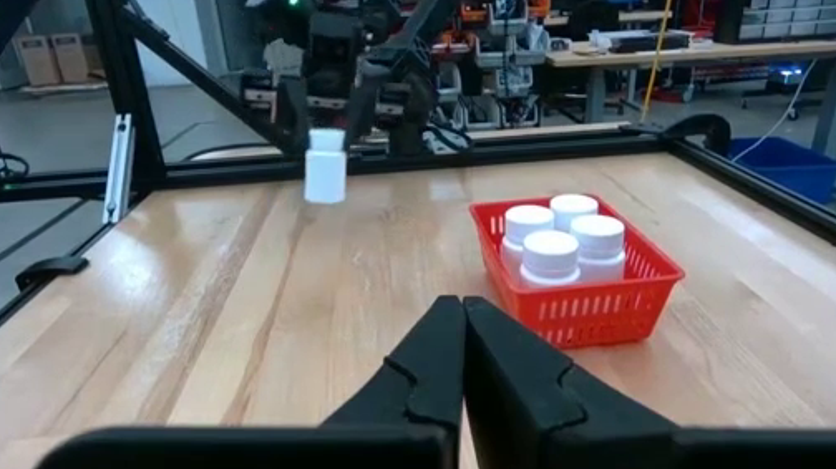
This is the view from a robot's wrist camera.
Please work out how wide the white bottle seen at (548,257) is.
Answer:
To grasp the white bottle seen at (548,257), the gripper must open about 3.5 cm.
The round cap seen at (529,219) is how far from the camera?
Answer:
From the viewpoint of this photo, the round cap seen at (529,219) is 39.2 cm away.
